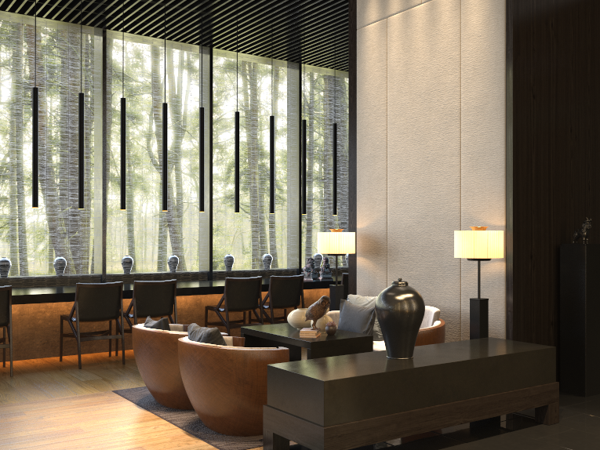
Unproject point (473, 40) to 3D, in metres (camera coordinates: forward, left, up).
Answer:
(5.75, -1.44, 1.54)

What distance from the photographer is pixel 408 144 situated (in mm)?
6406

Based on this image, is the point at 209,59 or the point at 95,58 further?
the point at 209,59

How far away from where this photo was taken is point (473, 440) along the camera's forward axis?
13.9ft

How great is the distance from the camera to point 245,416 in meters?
4.34

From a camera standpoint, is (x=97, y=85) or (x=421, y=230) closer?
(x=421, y=230)

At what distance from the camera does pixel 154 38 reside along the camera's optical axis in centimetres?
942

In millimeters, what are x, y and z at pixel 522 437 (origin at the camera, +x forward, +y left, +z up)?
(4306, -1405, -1339)

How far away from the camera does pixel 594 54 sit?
5.98 metres

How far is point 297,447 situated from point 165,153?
191 inches

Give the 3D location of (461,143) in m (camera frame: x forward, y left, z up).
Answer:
(5.85, -1.37, 0.69)

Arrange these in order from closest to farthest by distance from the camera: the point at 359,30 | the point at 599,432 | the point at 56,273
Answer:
the point at 599,432 → the point at 359,30 → the point at 56,273

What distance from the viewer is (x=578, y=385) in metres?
5.43

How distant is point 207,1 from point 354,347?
4787mm

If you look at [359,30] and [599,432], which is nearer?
[599,432]

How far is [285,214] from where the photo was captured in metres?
10.6

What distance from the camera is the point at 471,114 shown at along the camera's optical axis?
18.9 feet

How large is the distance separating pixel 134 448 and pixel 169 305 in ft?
10.7

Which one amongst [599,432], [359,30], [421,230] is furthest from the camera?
[359,30]

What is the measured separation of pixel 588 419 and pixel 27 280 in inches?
258

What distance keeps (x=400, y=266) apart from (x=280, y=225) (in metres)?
4.23

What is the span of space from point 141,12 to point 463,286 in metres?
5.16

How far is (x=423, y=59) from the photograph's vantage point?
6.25 m
